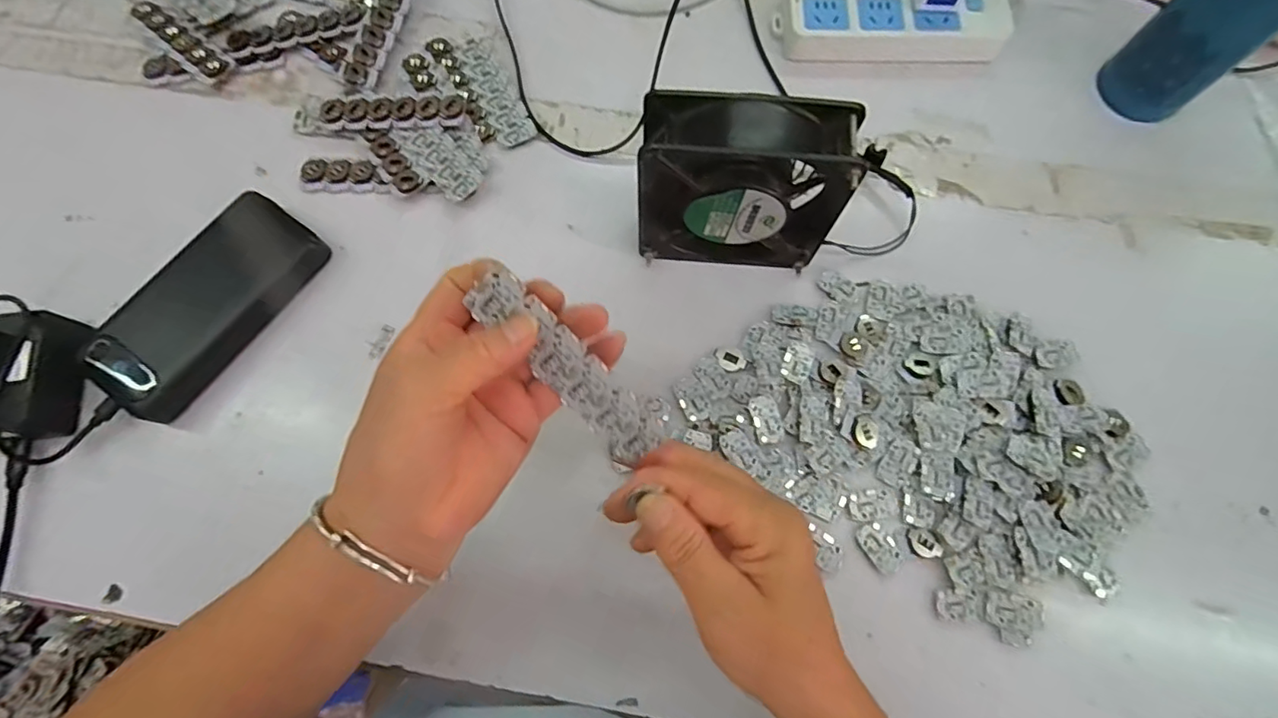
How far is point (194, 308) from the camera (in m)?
0.358
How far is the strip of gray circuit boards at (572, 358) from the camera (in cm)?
24.7
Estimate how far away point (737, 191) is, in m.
0.317
